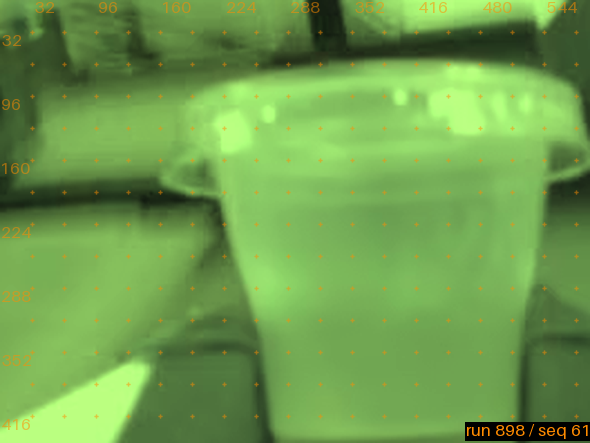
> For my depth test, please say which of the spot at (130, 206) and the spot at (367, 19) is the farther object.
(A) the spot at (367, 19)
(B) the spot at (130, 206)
A
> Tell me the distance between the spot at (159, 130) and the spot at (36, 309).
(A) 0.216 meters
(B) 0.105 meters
A
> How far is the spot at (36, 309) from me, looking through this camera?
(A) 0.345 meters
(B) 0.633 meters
B
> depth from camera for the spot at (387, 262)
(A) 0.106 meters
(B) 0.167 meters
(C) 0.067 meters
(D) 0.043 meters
A
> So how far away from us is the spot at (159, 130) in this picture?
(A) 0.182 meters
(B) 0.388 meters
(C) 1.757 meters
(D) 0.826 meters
D
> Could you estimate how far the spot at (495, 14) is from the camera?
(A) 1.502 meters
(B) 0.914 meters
B
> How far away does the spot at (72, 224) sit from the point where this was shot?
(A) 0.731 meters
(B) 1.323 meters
A
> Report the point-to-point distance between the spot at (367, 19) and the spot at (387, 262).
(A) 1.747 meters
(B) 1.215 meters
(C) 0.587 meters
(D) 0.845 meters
D
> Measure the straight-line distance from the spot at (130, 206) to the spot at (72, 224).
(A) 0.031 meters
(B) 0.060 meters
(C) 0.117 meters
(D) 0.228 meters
A
